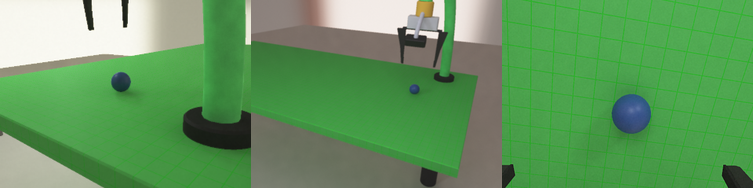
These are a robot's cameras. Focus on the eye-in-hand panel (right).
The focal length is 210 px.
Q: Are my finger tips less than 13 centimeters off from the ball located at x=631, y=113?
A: yes
